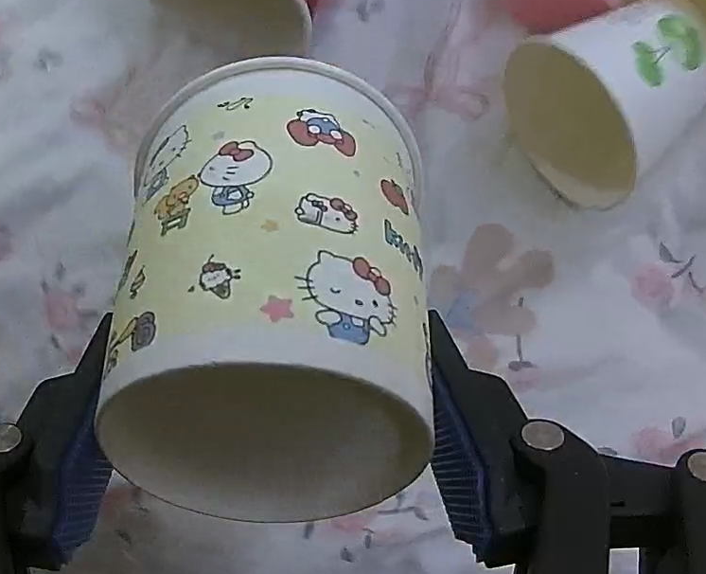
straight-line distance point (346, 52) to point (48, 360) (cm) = 21
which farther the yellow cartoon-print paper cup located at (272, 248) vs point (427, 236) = point (427, 236)
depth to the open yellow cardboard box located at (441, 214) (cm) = Not in view
